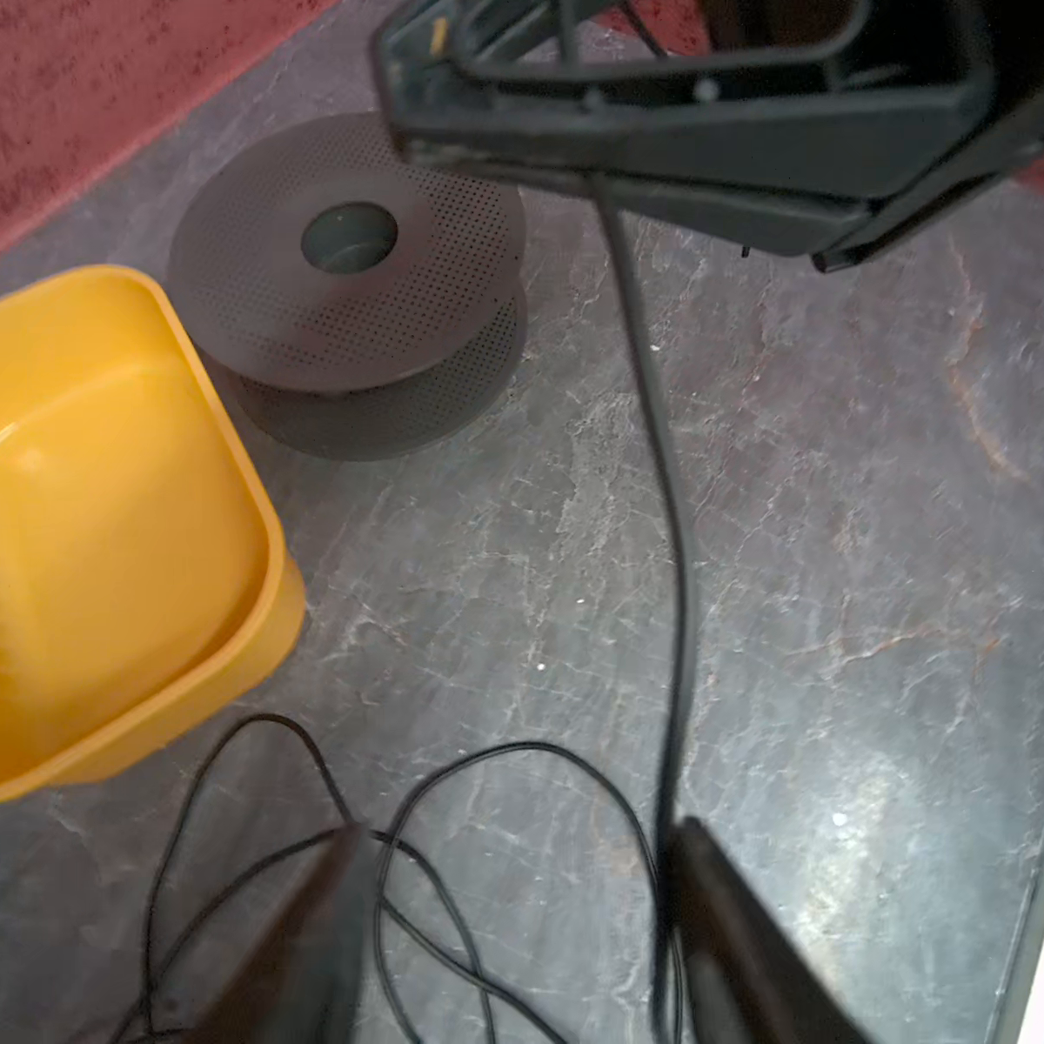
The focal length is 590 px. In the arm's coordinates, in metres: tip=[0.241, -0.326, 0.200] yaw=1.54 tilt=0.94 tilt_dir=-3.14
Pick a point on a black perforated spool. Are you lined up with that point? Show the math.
Black perforated spool: at (380, 422)
Where the gripper would land if lowered vertically: (535, 849)
Error right in the image ~ -0.090 m
Error up in the image ~ 0.215 m
Image right, in the arm's axes = (cos(yaw), sin(yaw)) = (cos(1.54), sin(1.54)) = (0.031, 1.000)
Image up, in the arm's axes = (-sin(yaw), cos(yaw)) = (-1.000, 0.031)
Move = error right * image right + error up * image up = -0.090 * (0.031, 1.000) + 0.215 * (-1.000, 0.031) = (-0.218, -0.083) m
Goal = tip + move = (0.241, -0.326) + (-0.218, -0.083) = (0.023, -0.409) m
Distance to move = sqrt((-0.218)**2 + (-0.083)**2) = 0.233 m
Lined up (within 0.02 m)? 0.233 >= 0.02, so no
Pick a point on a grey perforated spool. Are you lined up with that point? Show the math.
Grey perforated spool: at (345, 317)
Where the gripper would land if lowered vertically: (535, 849)
Error right in the image ~ -0.093 m
Error up in the image ~ 0.230 m
Image right, in the arm's axes = (cos(yaw), sin(yaw)) = (cos(1.54), sin(1.54)) = (0.031, 1.000)
Image up, in the arm's axes = (-sin(yaw), cos(yaw)) = (-1.000, 0.031)
Move = error right * image right + error up * image up = -0.093 * (0.031, 1.000) + 0.230 * (-1.000, 0.031) = (-0.233, -0.086) m
Goal = tip + move = (0.241, -0.326) + (-0.233, -0.086) = (0.008, -0.412) m
Distance to move = sqrt((-0.233)**2 + (-0.086)**2) = 0.248 m
Lined up (within 0.02 m)? 0.248 >= 0.02, so no
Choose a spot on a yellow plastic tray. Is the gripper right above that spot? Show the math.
Yellow plastic tray: at (78, 581)
Where the gripper would land if lowered vertically: (535, 849)
Error right in the image ~ -0.246 m
Error up in the image ~ 0.122 m
Image right, in the arm's axes = (cos(yaw), sin(yaw)) = (cos(1.54), sin(1.54)) = (0.031, 1.000)
Image up, in the arm's axes = (-sin(yaw), cos(yaw)) = (-1.000, 0.031)
Move = error right * image right + error up * image up = -0.246 * (0.031, 1.000) + 0.122 * (-1.000, 0.031) = (-0.130, -0.242) m
Goal = tip + move = (0.241, -0.326) + (-0.130, -0.242) = (0.111, -0.568) m
Distance to move = sqrt((-0.130)**2 + (-0.242)**2) = 0.275 m
Lined up (within 0.02 m)? 0.275 >= 0.02, so no
